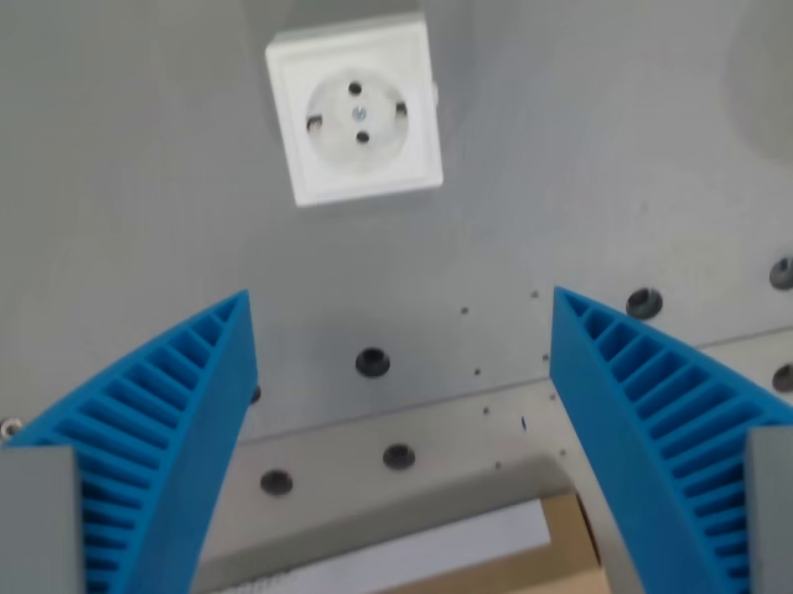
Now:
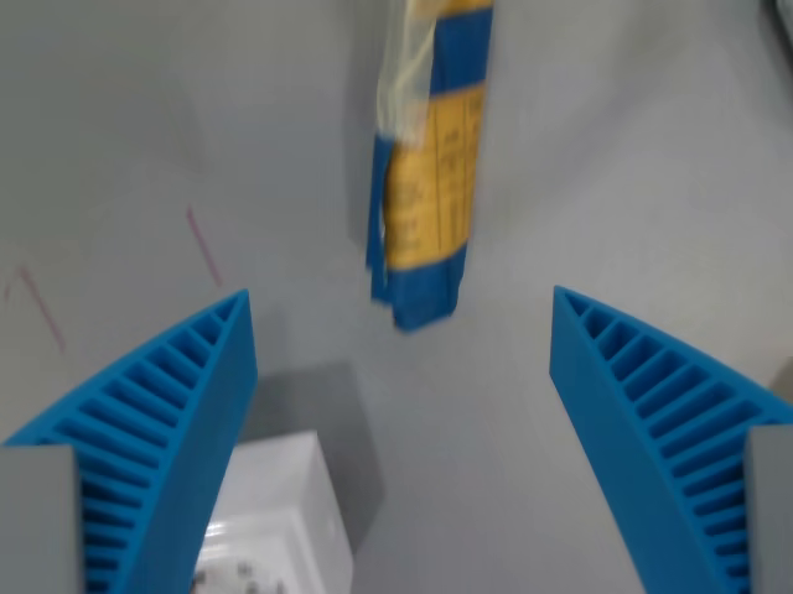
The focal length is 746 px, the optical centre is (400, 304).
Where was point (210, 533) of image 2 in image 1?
[342, 52]
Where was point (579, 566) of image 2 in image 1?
[640, 186]
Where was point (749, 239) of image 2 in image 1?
out of view
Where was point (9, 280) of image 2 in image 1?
out of view
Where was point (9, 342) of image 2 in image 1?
out of view
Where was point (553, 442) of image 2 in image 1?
[635, 48]
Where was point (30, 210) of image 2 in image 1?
out of view
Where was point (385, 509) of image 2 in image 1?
[474, 113]
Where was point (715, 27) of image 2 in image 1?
out of view
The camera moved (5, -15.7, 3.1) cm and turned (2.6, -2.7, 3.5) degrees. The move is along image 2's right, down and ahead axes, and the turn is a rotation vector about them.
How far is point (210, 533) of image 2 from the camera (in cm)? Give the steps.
Same point in image 1: (342, 52)
Lens distortion: small
Without the rotation = (342, 52) rotated by (-2.6, 2.7, -3.5) degrees = (364, 93)
Parallax in y = 93 - 533 = -440 px
Pixels from centre = 93 - 304 = -211 px
Depth = (focal length * move down - pixels from centre * move ahead) / parallax = (746 * (-15.7) - (-211) * 3.1) / (-440) = (-11712.2 - (-654.1)) / (-440) = -11058.1 / (-440) = 25.1 cm
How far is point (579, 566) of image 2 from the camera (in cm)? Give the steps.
Same point in image 1: (640, 186)
Lens distortion: small
Without the rotation = (640, 186) rotated by (-2.6, 2.7, -3.5) degrees = (671, 203)
Parallax in y = 203 - 566 = -363 px
Pixels from centre = 203 - 304 = -101 px
Depth = (focal length * move down - pixels from centre * move ahead) / parallax = (746 * (-15.7) - (-101) * 3.1) / (-363) = (-11712.2 - (-313.1)) / (-363) = -11399.1 / (-363) = 31.4 cm
